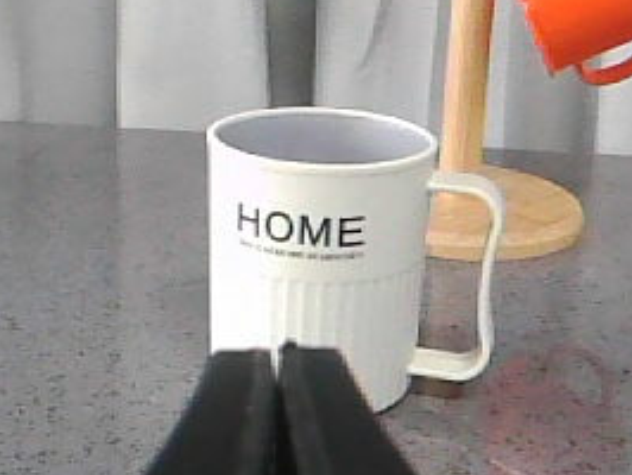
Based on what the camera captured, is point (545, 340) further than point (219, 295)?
Yes

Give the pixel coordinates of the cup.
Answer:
[324, 252]

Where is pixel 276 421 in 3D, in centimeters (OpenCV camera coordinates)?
(-0.3, 1.5, 9.9)

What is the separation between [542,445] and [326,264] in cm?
9.9

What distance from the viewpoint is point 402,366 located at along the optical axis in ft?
1.404

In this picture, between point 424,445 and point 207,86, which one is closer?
point 424,445

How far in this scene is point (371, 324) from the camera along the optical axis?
407mm

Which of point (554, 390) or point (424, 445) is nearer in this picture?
point (424, 445)

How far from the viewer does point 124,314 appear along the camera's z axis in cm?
50.0

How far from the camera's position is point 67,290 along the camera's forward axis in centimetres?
52.1

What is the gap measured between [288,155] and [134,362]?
0.101 m

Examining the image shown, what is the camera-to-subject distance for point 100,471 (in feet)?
1.267

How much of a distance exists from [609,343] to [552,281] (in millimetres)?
63

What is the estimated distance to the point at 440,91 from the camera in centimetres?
75.8

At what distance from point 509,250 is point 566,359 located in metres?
0.106

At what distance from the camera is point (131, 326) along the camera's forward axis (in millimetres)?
490

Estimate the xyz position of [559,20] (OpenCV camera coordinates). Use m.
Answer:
(0.116, -0.103, 0.556)

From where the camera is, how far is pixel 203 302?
1.688 ft
